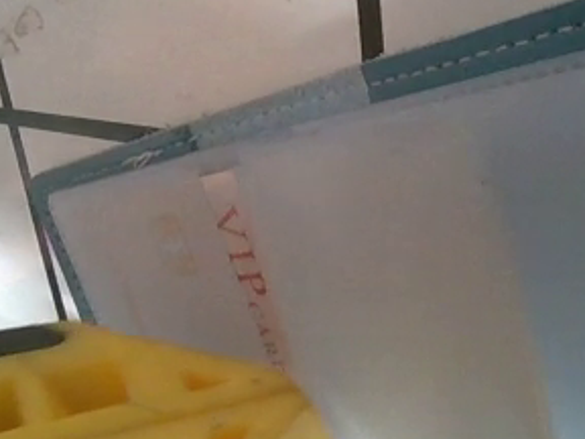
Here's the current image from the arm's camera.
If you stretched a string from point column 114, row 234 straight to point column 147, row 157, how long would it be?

1.8 centimetres

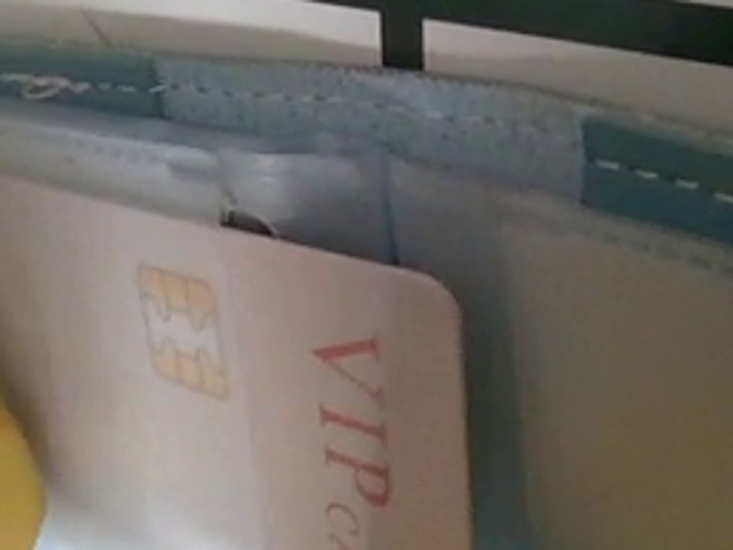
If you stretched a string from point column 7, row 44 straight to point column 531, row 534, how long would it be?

6.9 centimetres

